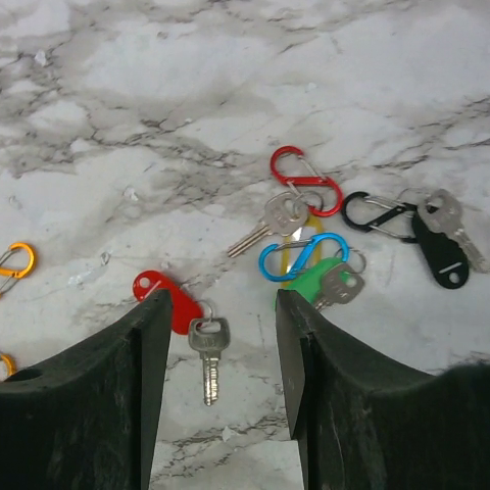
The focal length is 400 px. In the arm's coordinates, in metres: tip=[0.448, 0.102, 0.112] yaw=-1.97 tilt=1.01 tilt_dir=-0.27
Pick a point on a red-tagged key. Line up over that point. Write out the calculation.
Red-tagged key: pixel (186, 308)
Spot straight below the gripper: (258, 295)
Error right in the image: about -0.043 m
Error up in the image: about -0.008 m
Image right, in the arm's axes = (cos(yaw), sin(yaw)) = (cos(-1.97), sin(-1.97)) = (-0.389, -0.921)
Image up, in the arm's axes = (-sin(yaw), cos(yaw)) = (0.921, -0.389)
Move = error right * image right + error up * image up = -0.043 * (-0.389, -0.921) + (-0.008) * (0.921, -0.389) = (0.009, 0.043) m
Goal = tip + move = (0.448, 0.102) + (0.009, 0.043) = (0.457, 0.145) m
Length of the move = sqrt(0.009^2 + 0.043^2) = 0.044 m
Lined up to begin with (within 0.02 m)? 0.044 >= 0.02, so no
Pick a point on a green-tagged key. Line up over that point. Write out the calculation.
Green-tagged key: pixel (306, 285)
Spot straight below the gripper: (258, 295)
Error right in the image: about 0.029 m
Error up in the image: about 0.005 m
Image right, in the arm's axes = (cos(yaw), sin(yaw)) = (cos(-1.97), sin(-1.97)) = (-0.389, -0.921)
Image up, in the arm's axes = (-sin(yaw), cos(yaw)) = (0.921, -0.389)
Move = error right * image right + error up * image up = 0.029 * (-0.389, -0.921) + 0.005 * (0.921, -0.389) = (-0.007, -0.029) m
Goal = tip + move = (0.448, 0.102) + (-0.007, -0.029) = (0.441, 0.073) m
Length of the move = sqrt((-0.007)^2 + (-0.029)^2) = 0.030 m
Lined up to begin with (within 0.02 m)? 0.030 >= 0.02, so no
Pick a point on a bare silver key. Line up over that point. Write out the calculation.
Bare silver key: pixel (209, 344)
Spot straight below the gripper: (258, 295)
Error right in the image: about -0.030 m
Error up in the image: about -0.030 m
Image right, in the arm's axes = (cos(yaw), sin(yaw)) = (cos(-1.97), sin(-1.97)) = (-0.389, -0.921)
Image up, in the arm's axes = (-sin(yaw), cos(yaw)) = (0.921, -0.389)
Move = error right * image right + error up * image up = -0.030 * (-0.389, -0.921) + (-0.030) * (0.921, -0.389) = (-0.016, 0.039) m
Goal = tip + move = (0.448, 0.102) + (-0.016, 0.039) = (0.432, 0.141) m
Length of the move = sqrt((-0.016)^2 + 0.039^2) = 0.042 m
Lined up to begin with (within 0.02 m)? 0.042 >= 0.02, so no
